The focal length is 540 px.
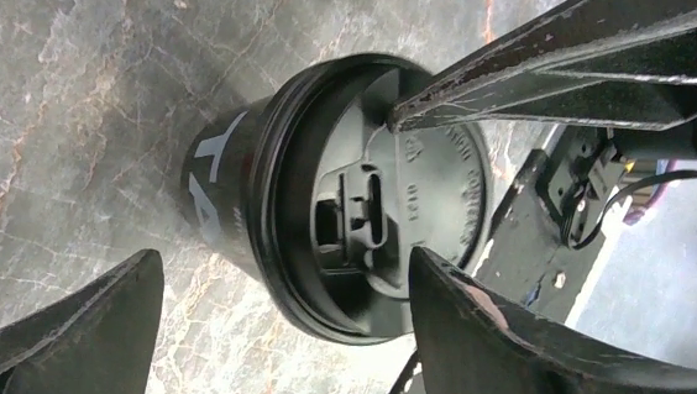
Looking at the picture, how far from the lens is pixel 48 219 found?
0.188 metres

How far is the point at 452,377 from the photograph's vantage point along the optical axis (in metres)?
0.111

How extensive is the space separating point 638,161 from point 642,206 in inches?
2.29

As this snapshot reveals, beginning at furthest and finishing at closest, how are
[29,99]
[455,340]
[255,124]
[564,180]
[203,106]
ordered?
[564,180]
[203,106]
[29,99]
[255,124]
[455,340]

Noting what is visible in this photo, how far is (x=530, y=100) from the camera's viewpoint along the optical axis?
0.476ft

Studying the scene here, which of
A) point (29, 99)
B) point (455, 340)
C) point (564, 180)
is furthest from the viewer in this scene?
point (564, 180)

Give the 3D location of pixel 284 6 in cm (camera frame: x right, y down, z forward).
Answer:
(-3.0, -8.8, 24.4)

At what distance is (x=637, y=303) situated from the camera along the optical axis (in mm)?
489

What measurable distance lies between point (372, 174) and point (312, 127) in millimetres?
21

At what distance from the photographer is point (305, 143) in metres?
0.137

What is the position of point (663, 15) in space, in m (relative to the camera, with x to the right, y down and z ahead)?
(0.059, -0.034, 0.106)

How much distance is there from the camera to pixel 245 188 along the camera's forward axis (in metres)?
0.142

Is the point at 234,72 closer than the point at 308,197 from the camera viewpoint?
No

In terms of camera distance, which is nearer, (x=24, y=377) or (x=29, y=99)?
(x=24, y=377)

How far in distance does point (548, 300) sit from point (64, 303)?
36.1 cm

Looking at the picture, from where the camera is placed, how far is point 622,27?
0.111 m

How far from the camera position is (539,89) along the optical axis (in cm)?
13.9

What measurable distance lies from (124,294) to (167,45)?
13.3cm

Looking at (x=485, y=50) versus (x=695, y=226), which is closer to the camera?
(x=485, y=50)

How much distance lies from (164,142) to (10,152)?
2.27 inches

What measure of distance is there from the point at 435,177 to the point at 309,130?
0.044 m

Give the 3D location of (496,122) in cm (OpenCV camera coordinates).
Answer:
(9.2, -4.7, 34.8)

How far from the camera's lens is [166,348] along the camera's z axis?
22.2 cm
